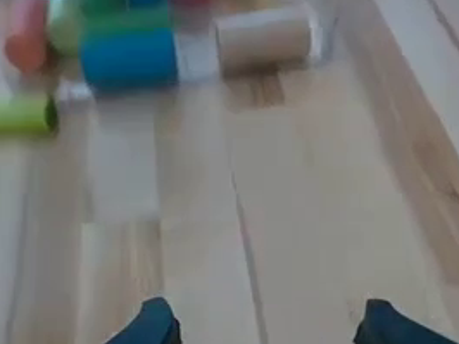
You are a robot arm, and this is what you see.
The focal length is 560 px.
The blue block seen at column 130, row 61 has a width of 1.4 in.
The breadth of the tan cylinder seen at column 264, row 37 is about 1.5 in.
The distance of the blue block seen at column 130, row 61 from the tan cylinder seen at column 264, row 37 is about 3.6 in.
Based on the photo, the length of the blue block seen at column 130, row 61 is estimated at 2.4 in.
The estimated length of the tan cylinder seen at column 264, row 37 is 2.5 in.
